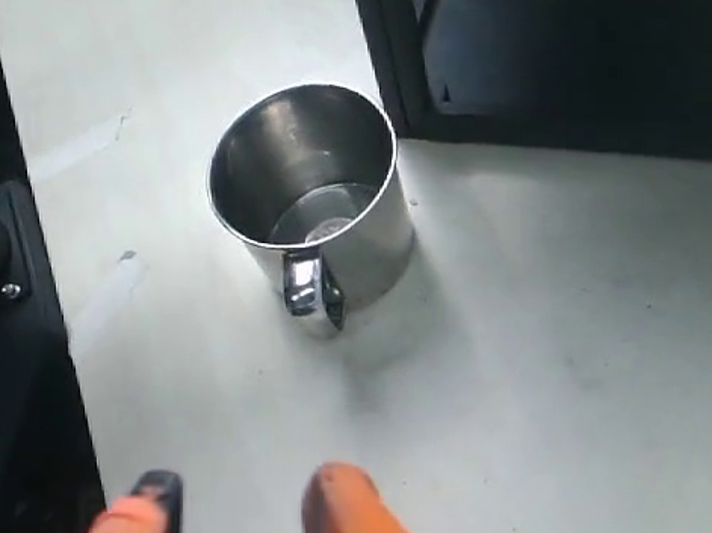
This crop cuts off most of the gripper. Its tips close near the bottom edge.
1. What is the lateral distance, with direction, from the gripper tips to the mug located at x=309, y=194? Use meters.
0.033 m to the right, roughly.
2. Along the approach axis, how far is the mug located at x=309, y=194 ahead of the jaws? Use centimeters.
29.3 cm more.
